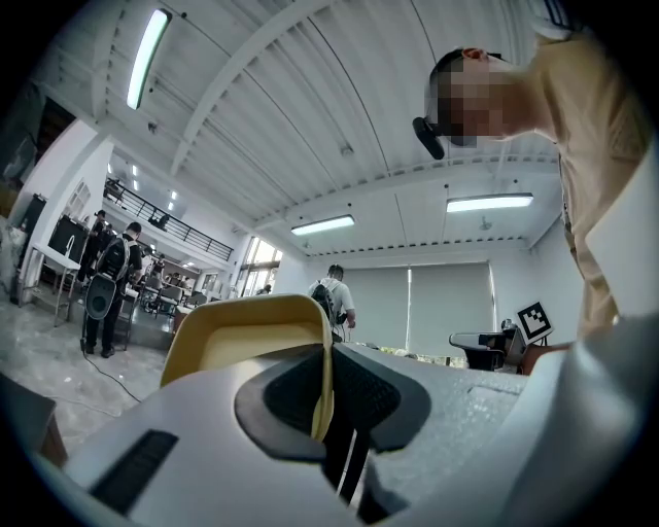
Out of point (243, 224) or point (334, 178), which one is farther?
point (243, 224)

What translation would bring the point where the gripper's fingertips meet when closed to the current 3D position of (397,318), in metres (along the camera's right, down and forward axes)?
(1.609, 1.129, 3.227)

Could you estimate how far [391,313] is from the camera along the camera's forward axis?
11.298 feet

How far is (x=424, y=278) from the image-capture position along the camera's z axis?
3.268 meters

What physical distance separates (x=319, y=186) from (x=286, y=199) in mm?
699

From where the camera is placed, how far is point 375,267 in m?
3.940

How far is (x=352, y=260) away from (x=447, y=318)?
2.625m

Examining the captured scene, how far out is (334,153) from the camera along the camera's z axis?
1693 mm

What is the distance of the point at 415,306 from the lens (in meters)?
3.209

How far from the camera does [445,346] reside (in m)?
2.588

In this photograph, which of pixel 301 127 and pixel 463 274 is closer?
pixel 301 127

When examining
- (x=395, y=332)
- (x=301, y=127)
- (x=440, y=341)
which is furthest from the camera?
(x=395, y=332)

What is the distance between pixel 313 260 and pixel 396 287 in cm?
249.2

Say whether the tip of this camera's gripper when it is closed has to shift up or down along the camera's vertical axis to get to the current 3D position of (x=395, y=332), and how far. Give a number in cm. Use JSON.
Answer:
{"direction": "down", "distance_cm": 145.0}

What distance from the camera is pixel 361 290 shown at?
13.088 feet

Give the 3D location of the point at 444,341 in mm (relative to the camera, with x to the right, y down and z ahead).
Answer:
(2421, 1538, 2636)

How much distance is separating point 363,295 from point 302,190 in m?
2.853

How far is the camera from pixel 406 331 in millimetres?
3148

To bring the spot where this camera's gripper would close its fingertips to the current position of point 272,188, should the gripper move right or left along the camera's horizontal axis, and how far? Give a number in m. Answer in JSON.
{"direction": "left", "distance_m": 0.946}

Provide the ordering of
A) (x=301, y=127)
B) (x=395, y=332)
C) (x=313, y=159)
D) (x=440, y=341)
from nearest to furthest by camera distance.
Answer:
1. (x=301, y=127)
2. (x=313, y=159)
3. (x=440, y=341)
4. (x=395, y=332)

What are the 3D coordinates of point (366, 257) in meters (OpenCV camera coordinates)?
(0.971, -0.246, 3.899)

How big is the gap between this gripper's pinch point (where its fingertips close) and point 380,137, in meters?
2.051

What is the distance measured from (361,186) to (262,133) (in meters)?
1.488

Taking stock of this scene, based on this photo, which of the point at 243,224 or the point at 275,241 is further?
the point at 275,241

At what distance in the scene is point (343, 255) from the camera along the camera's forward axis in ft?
13.923

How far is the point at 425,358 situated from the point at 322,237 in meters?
3.566

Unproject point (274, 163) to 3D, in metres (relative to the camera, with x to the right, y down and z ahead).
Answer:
(-0.757, -1.483, 1.912)
